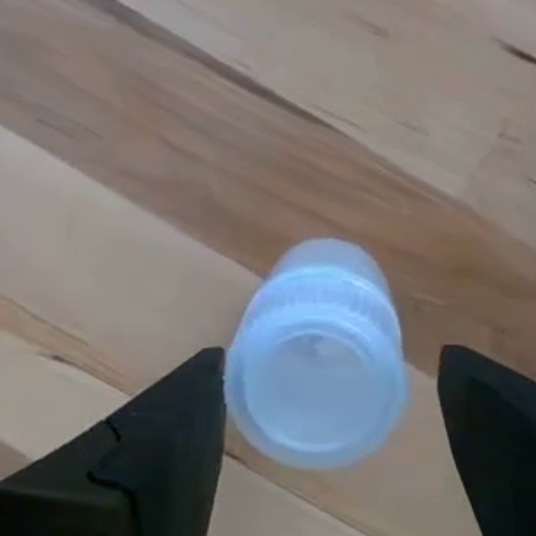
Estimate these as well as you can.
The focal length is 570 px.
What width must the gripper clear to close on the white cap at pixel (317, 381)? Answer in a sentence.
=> I'd estimate 2.9 centimetres.
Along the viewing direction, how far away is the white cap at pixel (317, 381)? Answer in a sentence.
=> That's 9.5 centimetres.
